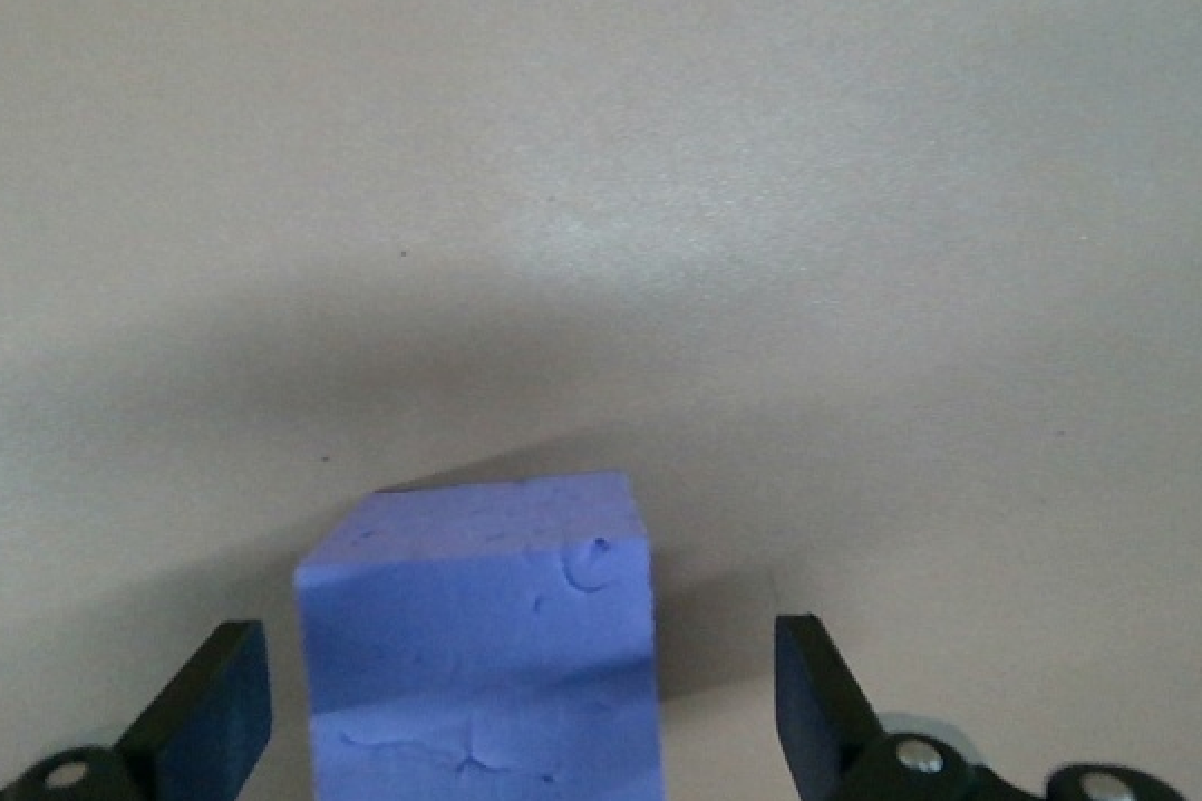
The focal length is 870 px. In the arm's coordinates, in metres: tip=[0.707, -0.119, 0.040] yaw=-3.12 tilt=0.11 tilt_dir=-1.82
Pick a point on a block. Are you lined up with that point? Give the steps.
Block: pixel (478, 616)
Where the gripper would land: (522, 632)
Offset right in the picture ≈ -0.008 m
Offset up in the picture ≈ 0.005 m
Picture right, in the arm's axes = (cos(yaw), sin(yaw)) = (cos(-3.12), sin(-3.12)) = (-1.000, -0.022)
Picture up, in the arm's axes = (-sin(yaw), cos(yaw)) = (0.022, -1.000)
Move = offset right × picture right + offset up × picture up = -0.008 × (-1.000, -0.022) + 0.005 × (0.022, -1.000) = (0.008, -0.005) m
Goal = tip + move = (0.707, -0.119) + (0.008, -0.005) = (0.715, -0.124) m
Length of the move = √(0.008² + (-0.005)²) = 0.009 m
Lined up (within 0.02 m)? 0.009 < 0.02, so yes
